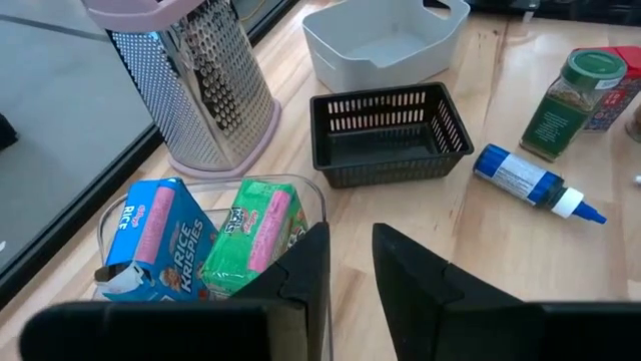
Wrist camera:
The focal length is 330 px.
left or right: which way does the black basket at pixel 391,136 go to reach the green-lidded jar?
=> right
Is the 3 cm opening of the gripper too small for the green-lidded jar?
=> yes
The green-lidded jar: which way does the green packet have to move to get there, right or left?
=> right
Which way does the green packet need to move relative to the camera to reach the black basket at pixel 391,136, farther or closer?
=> farther
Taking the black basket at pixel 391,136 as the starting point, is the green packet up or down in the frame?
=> down
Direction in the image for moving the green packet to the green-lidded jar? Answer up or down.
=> up
